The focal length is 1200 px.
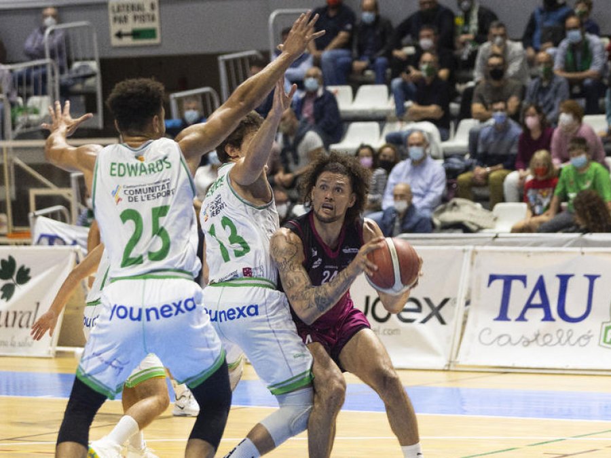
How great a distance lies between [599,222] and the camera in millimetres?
12443

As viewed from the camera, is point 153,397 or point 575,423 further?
point 575,423

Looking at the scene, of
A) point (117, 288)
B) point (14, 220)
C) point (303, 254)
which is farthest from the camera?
point (14, 220)

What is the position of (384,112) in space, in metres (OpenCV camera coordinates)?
(1.13, -1.66, 17.18)

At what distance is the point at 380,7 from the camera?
742 inches

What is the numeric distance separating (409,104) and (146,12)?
20.5 feet

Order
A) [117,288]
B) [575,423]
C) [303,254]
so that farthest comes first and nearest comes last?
1. [575,423]
2. [303,254]
3. [117,288]

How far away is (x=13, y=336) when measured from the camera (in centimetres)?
1315

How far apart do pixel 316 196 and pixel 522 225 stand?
7864 millimetres

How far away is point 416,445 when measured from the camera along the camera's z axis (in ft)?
19.1

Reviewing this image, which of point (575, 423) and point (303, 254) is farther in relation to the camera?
point (575, 423)

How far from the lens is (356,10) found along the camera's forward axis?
61.2ft

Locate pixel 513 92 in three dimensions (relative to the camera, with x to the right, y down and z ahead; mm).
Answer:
(2706, -1775, 15663)

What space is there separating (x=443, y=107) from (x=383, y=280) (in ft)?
35.9

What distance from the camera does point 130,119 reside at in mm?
5100

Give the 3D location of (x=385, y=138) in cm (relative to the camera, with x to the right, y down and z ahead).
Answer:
(106, -121, 1606)

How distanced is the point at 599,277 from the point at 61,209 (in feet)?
29.1

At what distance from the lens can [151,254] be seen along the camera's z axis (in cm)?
500

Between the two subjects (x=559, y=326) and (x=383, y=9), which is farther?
(x=383, y=9)

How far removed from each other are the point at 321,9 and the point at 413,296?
747 centimetres

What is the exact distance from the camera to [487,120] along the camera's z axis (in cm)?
1566

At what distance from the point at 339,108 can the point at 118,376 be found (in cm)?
1238

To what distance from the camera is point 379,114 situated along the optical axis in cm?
1723
